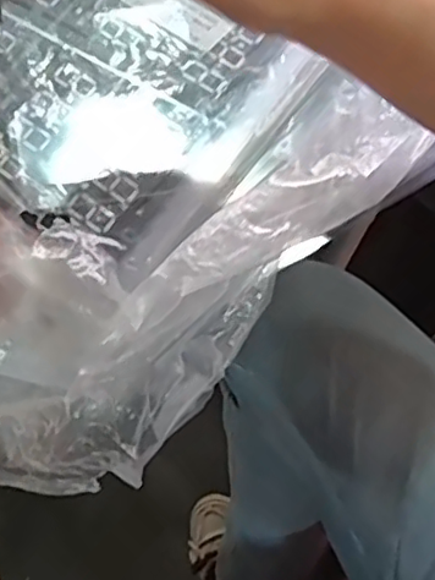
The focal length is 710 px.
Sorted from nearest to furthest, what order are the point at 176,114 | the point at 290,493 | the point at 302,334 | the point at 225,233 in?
the point at 225,233 < the point at 176,114 < the point at 302,334 < the point at 290,493

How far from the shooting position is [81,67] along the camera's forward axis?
0.36 m

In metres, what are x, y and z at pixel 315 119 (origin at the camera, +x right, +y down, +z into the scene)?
(0.049, -0.086, 0.364)

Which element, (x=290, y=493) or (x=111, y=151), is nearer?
(x=111, y=151)

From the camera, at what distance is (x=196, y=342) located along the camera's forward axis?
31.3 centimetres

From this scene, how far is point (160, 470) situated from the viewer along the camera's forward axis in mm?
1058

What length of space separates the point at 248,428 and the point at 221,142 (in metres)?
0.32

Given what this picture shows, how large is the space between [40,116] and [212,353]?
5.73 inches

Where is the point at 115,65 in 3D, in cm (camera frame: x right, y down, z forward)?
(-5.3, -11.6, 36.1)

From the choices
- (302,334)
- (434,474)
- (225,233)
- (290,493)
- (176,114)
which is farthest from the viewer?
(290,493)

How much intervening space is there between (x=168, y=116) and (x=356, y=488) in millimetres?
307

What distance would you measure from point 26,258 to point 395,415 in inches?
12.44

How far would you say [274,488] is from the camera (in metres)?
0.61

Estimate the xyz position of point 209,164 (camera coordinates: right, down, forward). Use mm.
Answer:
(-4, -60, 342)

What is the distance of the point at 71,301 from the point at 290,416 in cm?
28.3

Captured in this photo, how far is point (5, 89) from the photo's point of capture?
1.142ft

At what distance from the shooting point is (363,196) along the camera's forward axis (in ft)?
1.15

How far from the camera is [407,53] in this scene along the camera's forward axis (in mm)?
265

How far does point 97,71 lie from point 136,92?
2.5 centimetres

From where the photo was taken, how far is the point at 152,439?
0.30 m

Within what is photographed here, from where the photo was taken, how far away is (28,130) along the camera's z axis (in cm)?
34.1

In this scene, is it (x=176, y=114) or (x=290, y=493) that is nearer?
(x=176, y=114)

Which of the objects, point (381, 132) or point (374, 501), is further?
point (374, 501)
